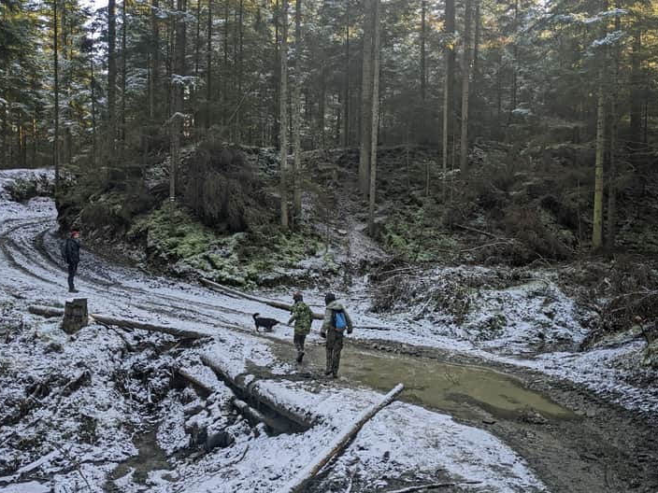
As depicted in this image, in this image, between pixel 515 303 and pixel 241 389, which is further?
pixel 515 303

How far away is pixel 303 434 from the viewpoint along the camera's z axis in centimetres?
719

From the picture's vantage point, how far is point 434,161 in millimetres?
30951

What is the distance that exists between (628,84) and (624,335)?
11.5 metres

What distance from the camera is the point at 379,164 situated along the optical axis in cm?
3209

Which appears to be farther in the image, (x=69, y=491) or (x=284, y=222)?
(x=284, y=222)

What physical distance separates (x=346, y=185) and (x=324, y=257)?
1050cm

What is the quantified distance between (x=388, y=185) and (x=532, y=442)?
957 inches

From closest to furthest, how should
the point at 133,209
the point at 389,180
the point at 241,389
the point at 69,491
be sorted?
1. the point at 69,491
2. the point at 241,389
3. the point at 133,209
4. the point at 389,180

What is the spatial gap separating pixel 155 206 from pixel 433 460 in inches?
816

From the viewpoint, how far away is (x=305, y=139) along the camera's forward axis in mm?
46704

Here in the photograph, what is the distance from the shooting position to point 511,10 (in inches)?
1558

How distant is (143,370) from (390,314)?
816 cm

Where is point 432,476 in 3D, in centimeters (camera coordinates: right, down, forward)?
(128, 285, 568)

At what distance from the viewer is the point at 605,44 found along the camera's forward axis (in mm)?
16845

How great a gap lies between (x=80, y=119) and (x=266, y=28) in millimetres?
18632

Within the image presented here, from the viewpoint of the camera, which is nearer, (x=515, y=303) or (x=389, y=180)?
(x=515, y=303)

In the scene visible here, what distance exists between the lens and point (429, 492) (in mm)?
5359

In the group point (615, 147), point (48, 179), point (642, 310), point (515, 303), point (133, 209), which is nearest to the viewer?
point (642, 310)

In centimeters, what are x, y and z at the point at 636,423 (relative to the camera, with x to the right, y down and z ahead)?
(496, 285, 741)

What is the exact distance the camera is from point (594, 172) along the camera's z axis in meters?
20.7

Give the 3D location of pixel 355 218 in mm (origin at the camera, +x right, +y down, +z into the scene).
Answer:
(1572, -1689, 27120)

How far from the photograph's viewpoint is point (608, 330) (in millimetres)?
11686
